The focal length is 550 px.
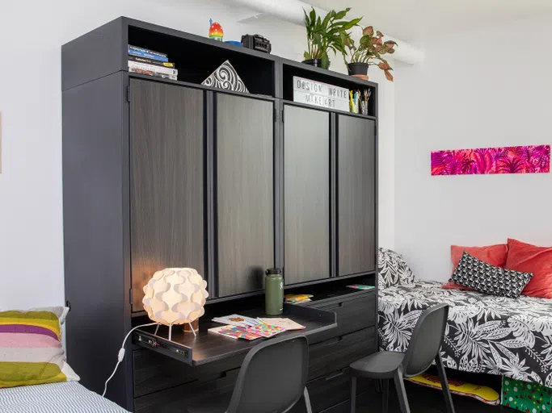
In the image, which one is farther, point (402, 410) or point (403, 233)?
point (403, 233)

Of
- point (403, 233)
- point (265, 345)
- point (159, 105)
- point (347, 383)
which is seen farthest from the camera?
point (403, 233)

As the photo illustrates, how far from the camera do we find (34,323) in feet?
7.84

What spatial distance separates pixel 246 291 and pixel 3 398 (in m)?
1.24

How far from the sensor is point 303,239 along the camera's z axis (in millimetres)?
3296

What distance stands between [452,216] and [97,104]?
3.36 m

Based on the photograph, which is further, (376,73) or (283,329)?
(376,73)

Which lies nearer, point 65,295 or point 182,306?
point 182,306

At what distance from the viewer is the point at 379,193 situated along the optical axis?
502 cm

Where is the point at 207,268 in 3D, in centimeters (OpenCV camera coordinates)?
(-34, 31, 276)

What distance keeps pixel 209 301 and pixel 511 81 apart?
3203 mm

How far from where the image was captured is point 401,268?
4.81m

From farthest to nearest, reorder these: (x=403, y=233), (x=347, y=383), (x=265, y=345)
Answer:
1. (x=403, y=233)
2. (x=347, y=383)
3. (x=265, y=345)

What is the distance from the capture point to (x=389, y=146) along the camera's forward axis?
16.9 ft

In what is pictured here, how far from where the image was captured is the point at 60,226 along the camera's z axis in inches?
110

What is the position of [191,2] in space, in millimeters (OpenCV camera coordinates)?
(-517, -1245, 3386)

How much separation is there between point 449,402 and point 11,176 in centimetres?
252

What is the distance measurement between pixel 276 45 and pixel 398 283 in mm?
2224

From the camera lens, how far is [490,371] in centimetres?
354

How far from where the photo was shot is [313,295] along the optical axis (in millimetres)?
3497

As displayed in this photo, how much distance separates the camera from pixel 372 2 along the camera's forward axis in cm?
391

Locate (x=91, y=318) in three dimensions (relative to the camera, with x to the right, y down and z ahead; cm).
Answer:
(-87, 53, 263)

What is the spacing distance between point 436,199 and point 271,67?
8.07 ft
